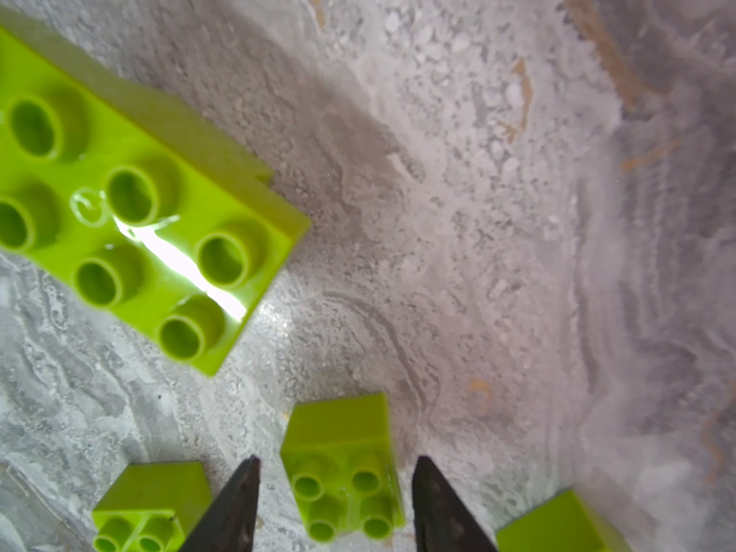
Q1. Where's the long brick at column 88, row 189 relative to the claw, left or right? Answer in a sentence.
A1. With the gripper as reference, the long brick at column 88, row 189 sits to the left.

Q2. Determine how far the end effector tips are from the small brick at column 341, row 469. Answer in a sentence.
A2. Measured at the fingertips, my distance to the small brick at column 341, row 469 is 0.4 cm.

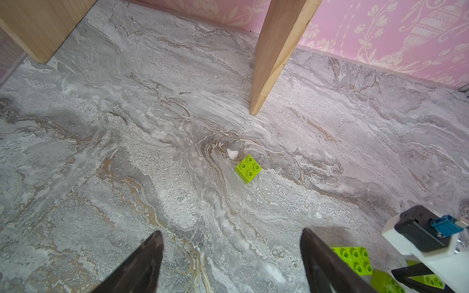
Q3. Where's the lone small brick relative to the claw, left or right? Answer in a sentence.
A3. With the gripper as reference, the lone small brick sits to the right.

